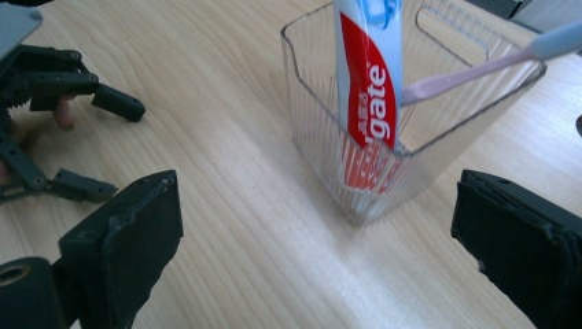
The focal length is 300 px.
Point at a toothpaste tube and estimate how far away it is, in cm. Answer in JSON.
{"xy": [368, 29], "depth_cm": 16.2}
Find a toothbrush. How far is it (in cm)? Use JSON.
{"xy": [559, 41], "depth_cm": 13.0}
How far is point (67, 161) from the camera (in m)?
0.26
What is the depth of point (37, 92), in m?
0.23
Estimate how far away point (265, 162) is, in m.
0.25
